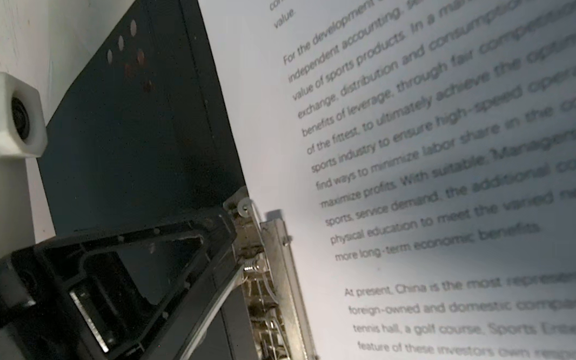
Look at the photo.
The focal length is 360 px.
Input: How far into the scene is the spot at (294, 78), counting from the camera?
Output: about 14.6cm
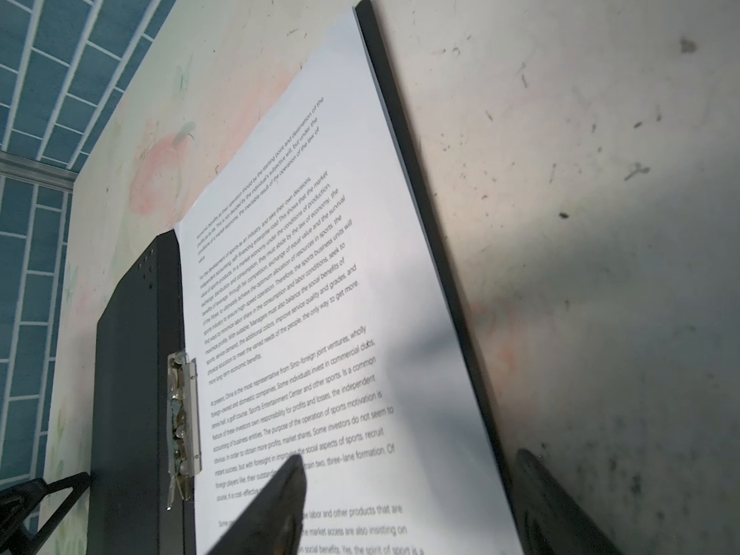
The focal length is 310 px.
Input: How far into the scene is the spot at (439, 27), counting from the camera?
Output: about 13.3cm
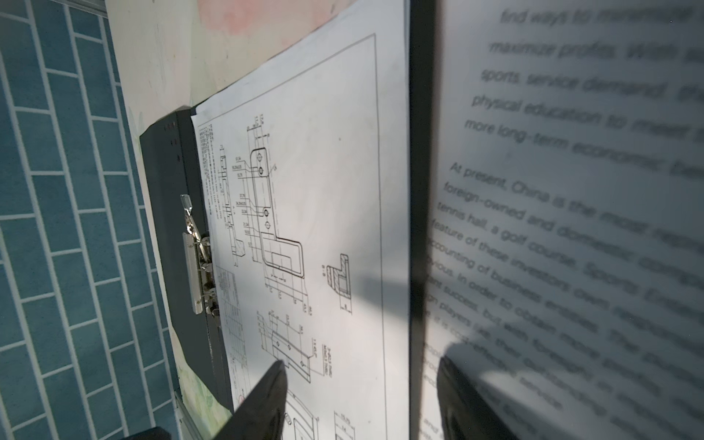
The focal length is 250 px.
Input: How far into the scene is the spot at (409, 427), counting from the camera?
Output: about 10.7cm
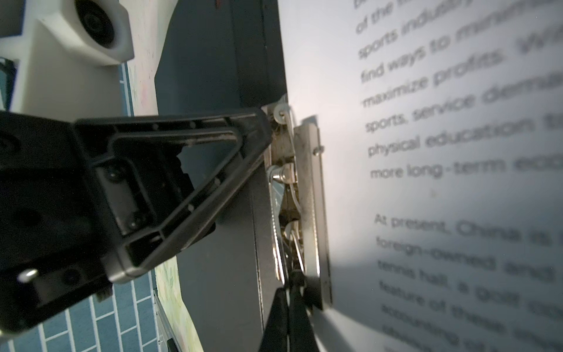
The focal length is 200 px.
Input: How far into the scene is the spot at (357, 274), counting from the camera?
Output: about 7.1cm
